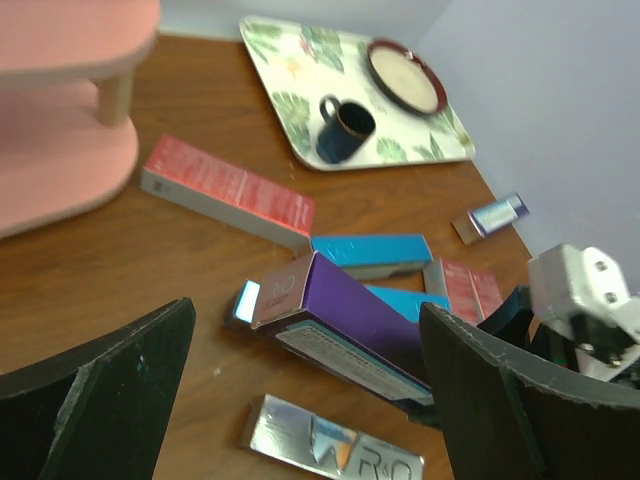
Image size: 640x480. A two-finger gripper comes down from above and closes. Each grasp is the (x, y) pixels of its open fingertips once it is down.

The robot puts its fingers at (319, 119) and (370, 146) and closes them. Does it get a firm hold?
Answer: Yes

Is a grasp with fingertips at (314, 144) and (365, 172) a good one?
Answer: No

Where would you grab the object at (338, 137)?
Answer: [[320, 119], [369, 145]]

